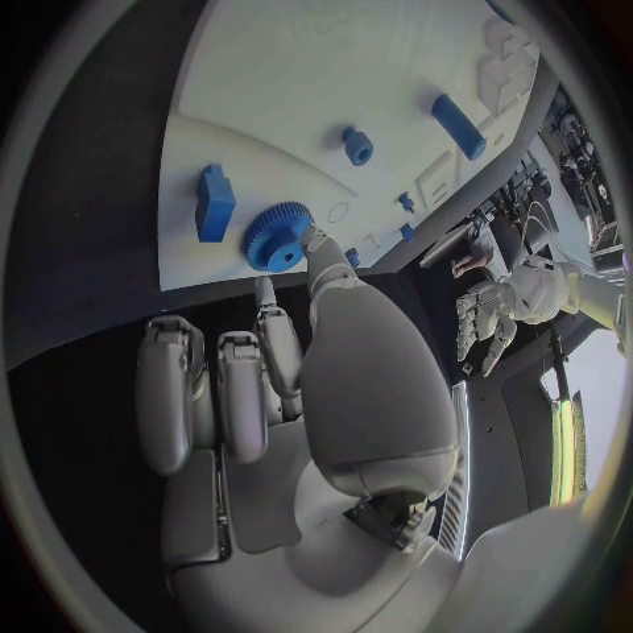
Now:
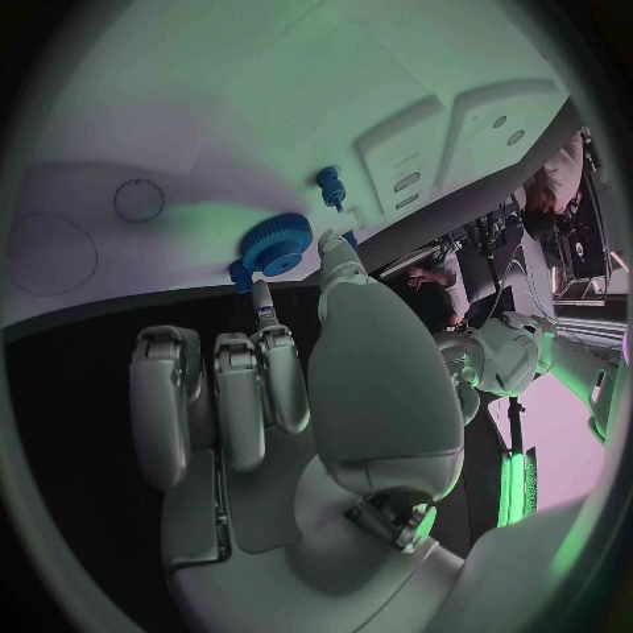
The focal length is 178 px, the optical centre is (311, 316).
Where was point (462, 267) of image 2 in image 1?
[497, 238]
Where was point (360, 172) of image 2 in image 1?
[416, 190]
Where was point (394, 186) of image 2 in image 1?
[433, 193]
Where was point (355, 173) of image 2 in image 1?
[414, 192]
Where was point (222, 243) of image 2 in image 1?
[350, 237]
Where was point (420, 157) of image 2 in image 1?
[444, 176]
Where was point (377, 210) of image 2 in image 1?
[423, 207]
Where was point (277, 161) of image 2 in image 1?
[387, 194]
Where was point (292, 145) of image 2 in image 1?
[394, 187]
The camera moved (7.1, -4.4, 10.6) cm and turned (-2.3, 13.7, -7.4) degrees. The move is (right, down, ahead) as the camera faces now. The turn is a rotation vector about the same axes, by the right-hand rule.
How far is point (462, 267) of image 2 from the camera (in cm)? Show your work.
In image 1: (497, 238)
Lens distortion: too large to triangulate
Estimated depth ≈ 103.3 cm
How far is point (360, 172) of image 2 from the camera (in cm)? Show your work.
In image 1: (416, 190)
Lens distortion: too large to triangulate
Estimated depth ≈ 10.0 cm
